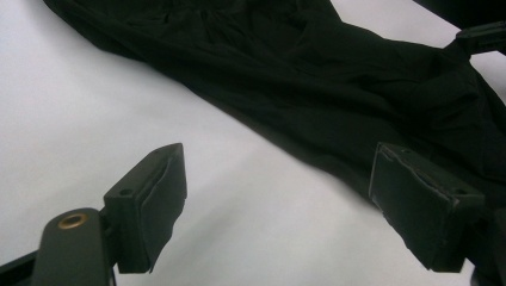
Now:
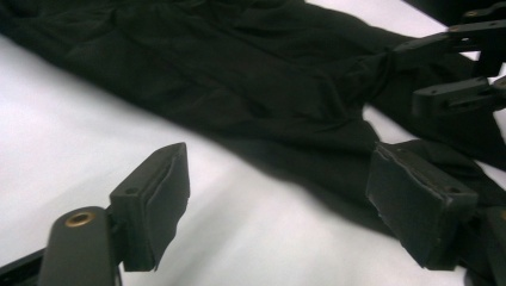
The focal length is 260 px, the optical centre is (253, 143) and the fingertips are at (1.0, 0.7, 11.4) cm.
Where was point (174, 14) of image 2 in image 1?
[215, 22]
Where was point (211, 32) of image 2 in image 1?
[243, 41]
